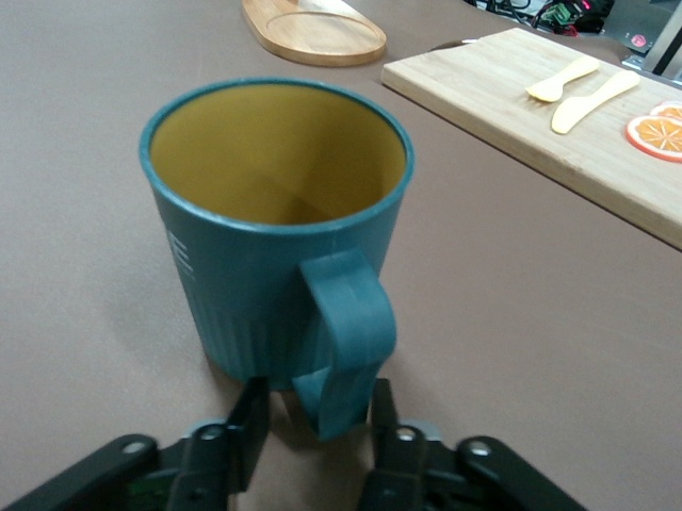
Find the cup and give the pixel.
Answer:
(280, 224)

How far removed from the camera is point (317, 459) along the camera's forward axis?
6.08 inches

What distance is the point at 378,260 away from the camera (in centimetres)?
12.7

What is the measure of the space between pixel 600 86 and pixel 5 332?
48.7 cm

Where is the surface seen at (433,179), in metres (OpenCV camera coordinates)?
(0.062, -0.056, 0.288)

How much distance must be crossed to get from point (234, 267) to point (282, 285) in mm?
13

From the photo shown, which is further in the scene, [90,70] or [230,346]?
[90,70]

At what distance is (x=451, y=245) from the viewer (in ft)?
0.797

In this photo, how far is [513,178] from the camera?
30.1cm

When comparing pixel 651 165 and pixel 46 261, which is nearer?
pixel 46 261

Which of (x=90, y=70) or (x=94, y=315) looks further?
(x=90, y=70)

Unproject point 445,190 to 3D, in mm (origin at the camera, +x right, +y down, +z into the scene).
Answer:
(69, -48, 281)

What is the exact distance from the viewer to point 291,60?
0.401 meters

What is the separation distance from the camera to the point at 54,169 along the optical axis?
252 millimetres

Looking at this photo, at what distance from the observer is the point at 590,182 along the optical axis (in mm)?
287

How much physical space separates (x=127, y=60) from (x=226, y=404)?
0.343 m

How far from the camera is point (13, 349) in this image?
0.558ft

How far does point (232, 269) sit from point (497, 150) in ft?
0.918
